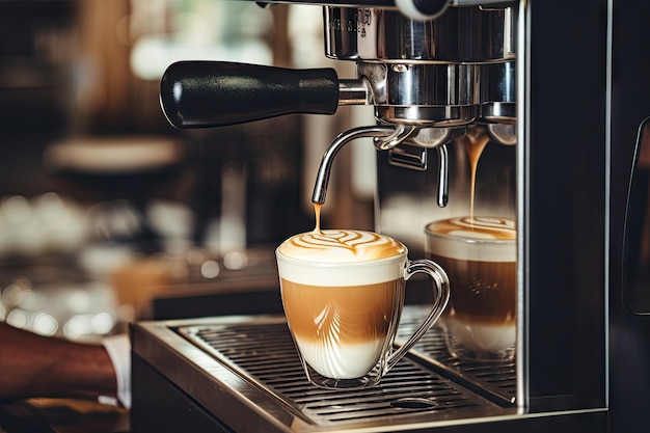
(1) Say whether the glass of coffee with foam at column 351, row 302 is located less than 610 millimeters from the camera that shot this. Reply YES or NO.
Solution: NO
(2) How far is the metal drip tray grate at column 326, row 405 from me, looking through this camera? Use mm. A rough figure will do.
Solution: ~1081 millimeters
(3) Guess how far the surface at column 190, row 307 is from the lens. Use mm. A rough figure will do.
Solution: ~1464 millimeters
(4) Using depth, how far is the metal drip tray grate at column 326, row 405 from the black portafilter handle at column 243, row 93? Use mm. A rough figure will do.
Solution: ~201 millimeters
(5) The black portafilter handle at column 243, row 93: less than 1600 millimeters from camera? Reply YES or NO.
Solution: YES
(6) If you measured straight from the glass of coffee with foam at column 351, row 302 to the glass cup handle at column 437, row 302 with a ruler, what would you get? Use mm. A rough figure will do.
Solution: ~65 millimeters
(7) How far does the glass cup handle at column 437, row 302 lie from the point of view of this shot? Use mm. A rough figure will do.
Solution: ~1130 millimeters
